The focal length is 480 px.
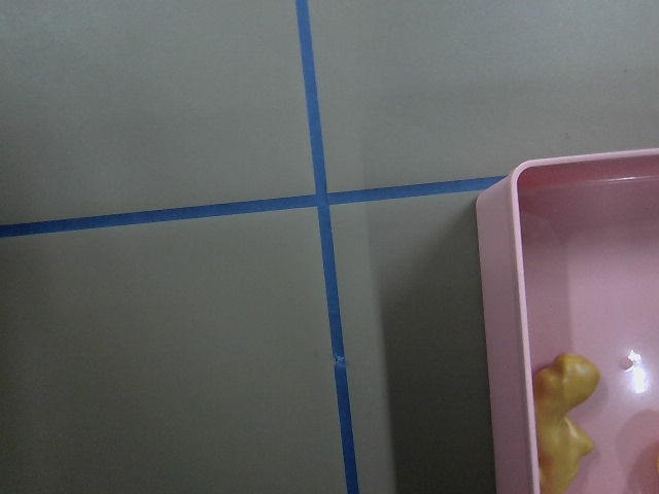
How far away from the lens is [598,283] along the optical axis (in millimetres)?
395

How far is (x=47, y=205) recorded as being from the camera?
15.51 inches

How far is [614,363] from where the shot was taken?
39.7 centimetres

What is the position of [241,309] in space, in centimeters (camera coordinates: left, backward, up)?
(7.4, -39.8, -4.9)

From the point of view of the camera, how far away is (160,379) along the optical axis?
0.399 meters

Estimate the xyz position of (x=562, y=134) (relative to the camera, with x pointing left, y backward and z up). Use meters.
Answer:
(-0.192, -0.396, 0.096)

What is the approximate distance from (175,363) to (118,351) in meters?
0.048

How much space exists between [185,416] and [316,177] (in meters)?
0.227

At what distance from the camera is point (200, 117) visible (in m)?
0.393

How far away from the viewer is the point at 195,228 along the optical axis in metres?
0.396

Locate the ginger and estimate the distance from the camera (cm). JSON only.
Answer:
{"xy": [561, 422], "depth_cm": 37.2}

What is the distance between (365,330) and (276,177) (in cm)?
14.7

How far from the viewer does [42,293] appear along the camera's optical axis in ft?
1.300

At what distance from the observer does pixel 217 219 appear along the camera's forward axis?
39.5 cm

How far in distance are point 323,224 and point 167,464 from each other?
0.789 feet
